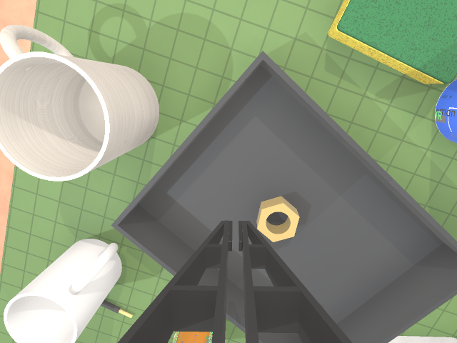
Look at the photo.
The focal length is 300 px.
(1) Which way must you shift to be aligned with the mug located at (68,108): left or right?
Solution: left
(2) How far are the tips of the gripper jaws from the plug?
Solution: 0.297 m
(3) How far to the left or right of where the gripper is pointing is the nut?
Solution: 0.044 m to the right
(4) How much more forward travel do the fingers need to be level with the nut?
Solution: 0.154 m
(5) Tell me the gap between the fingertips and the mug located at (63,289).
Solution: 0.211 m
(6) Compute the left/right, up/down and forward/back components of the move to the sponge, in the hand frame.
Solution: 0.132 m to the right; 0.107 m up; 0.125 m forward
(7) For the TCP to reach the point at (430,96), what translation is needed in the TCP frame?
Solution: 0.183 m to the right; 0.059 m up; 0.159 m forward
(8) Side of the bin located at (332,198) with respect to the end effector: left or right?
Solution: right
